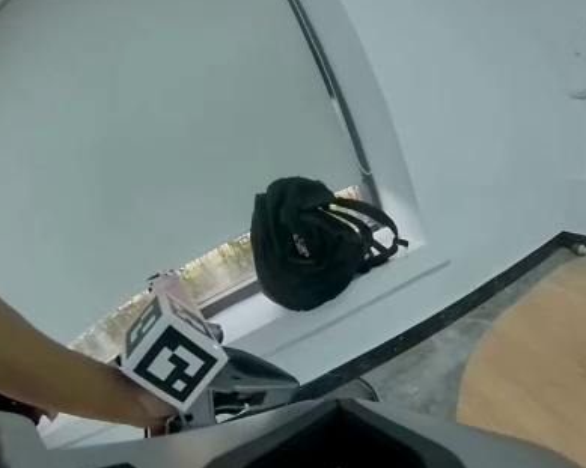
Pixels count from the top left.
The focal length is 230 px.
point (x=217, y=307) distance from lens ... 877 millimeters
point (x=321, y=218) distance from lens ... 565 millimeters
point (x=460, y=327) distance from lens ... 663 millimeters
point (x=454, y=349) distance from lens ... 588 millimeters
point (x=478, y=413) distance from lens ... 112 millimeters
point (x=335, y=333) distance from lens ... 658 millimeters
